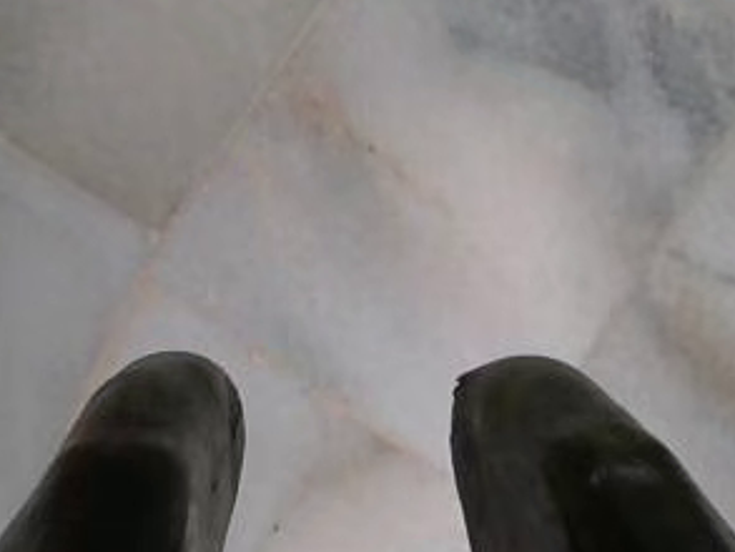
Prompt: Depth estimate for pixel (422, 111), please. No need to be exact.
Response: The photo places pixel (422, 111) at a depth of 669 millimeters.

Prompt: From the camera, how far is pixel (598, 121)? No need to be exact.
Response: Looking through the camera, pixel (598, 121) is about 686 millimeters away.

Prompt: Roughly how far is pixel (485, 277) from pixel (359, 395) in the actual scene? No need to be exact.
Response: Pixel (485, 277) and pixel (359, 395) are 113 millimeters apart.

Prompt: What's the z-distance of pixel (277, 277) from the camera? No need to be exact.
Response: The camera sees pixel (277, 277) at a depth of 646 millimeters.

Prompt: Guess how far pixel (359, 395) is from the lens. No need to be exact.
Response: Along the camera's viewing axis, pixel (359, 395) is 647 millimeters out.

